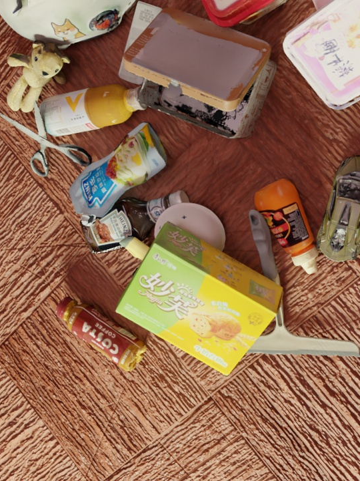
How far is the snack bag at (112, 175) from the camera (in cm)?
102.3
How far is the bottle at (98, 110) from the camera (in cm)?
102.0
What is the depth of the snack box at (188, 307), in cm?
93.4
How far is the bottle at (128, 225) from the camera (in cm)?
103.5
